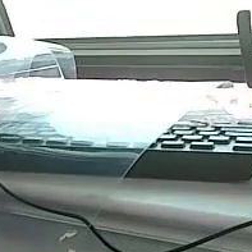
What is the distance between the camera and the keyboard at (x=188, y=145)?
approx. 42 cm
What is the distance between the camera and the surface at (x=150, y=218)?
approx. 38 cm
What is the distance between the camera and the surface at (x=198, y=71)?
approx. 80 cm
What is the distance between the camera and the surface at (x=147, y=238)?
approx. 39 cm
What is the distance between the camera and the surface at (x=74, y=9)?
approx. 90 cm
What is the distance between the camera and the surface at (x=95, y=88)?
approx. 57 cm
